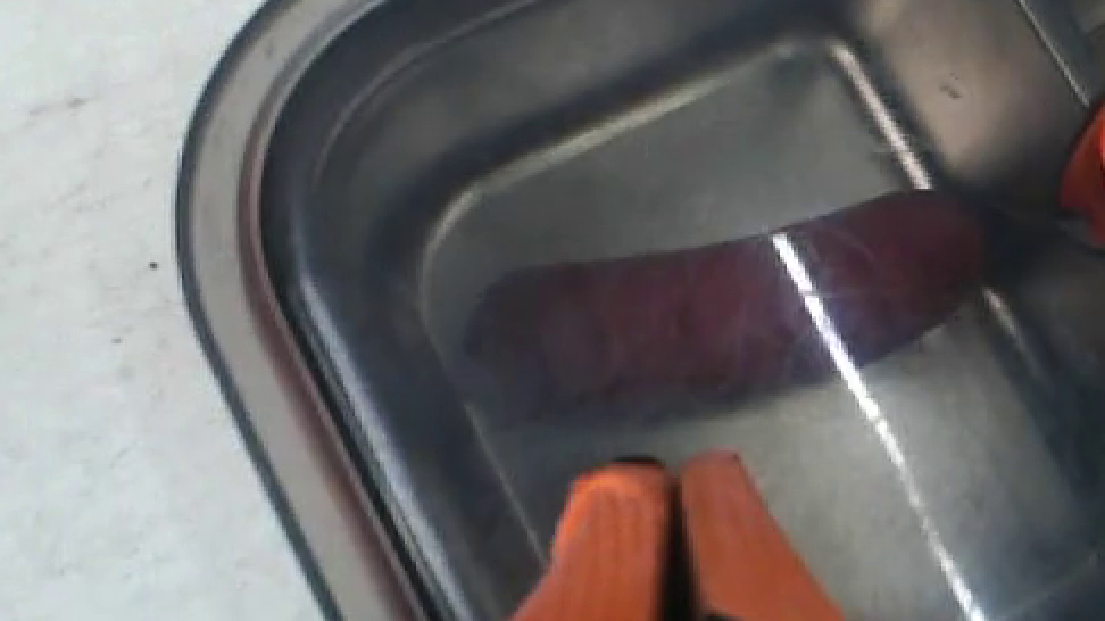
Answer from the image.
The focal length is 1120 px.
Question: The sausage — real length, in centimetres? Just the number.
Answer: 9.7

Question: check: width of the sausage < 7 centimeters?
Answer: yes

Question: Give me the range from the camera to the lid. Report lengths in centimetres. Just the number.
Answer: 16.5

